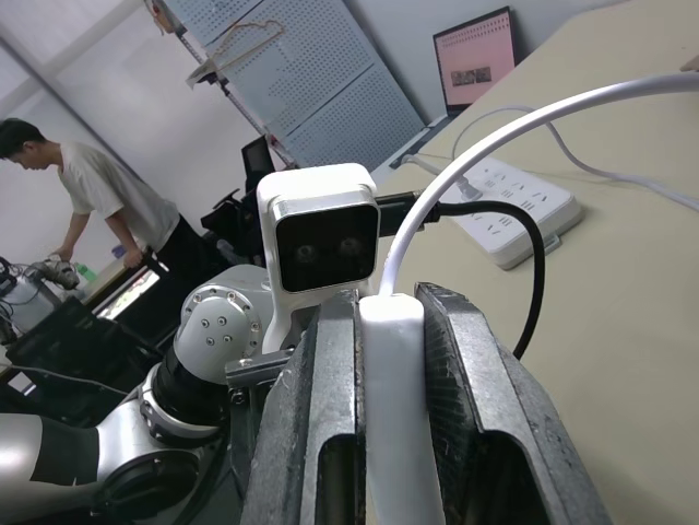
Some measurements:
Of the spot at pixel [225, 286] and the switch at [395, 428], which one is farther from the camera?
spot at pixel [225, 286]

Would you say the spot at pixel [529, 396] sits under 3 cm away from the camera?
no

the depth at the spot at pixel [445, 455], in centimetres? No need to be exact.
7

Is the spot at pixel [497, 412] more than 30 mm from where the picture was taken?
yes

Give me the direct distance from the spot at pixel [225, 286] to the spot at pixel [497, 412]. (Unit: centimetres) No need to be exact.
23

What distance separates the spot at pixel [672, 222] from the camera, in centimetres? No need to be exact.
33

